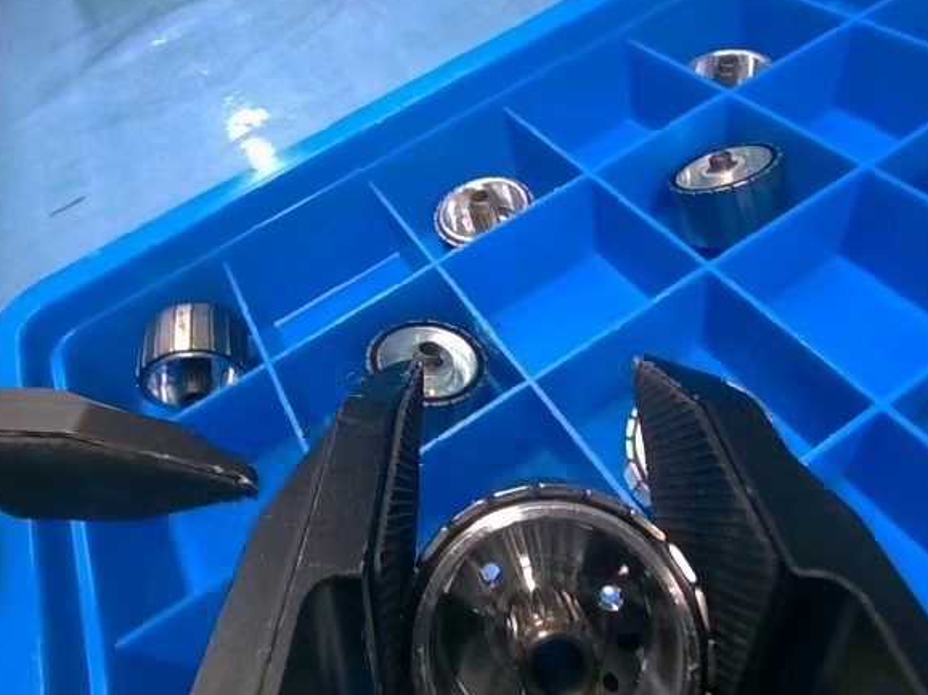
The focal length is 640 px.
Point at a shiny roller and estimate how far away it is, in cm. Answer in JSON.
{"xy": [557, 597], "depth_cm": 7.4}
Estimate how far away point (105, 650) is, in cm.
13.0
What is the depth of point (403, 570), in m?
0.07
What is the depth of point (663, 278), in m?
0.20
